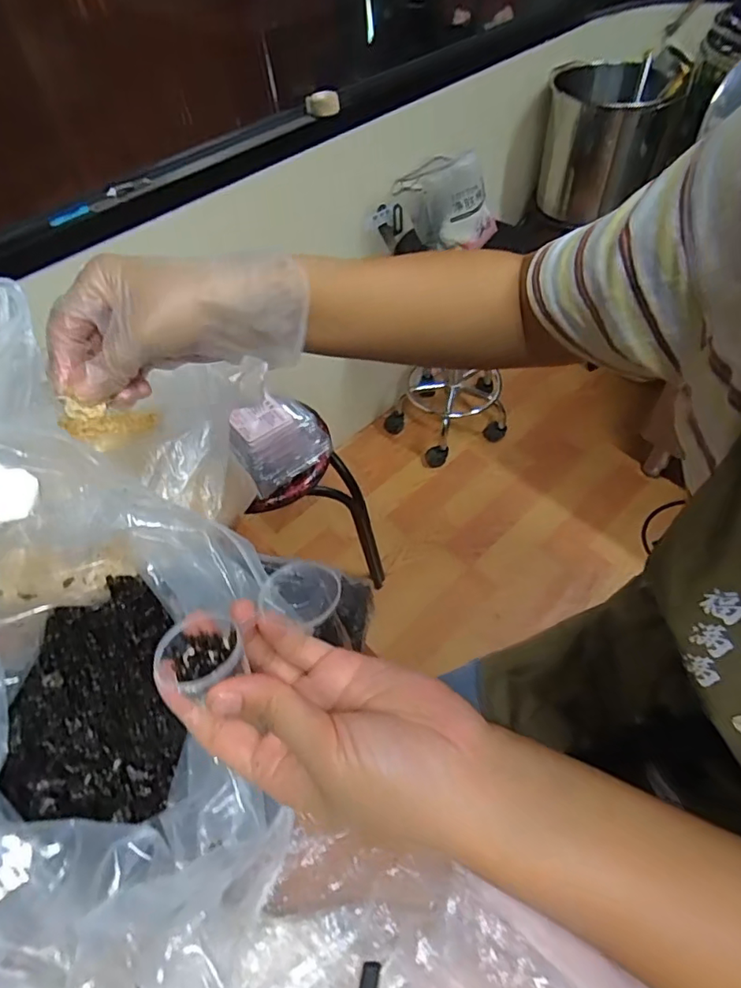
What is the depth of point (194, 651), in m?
0.234
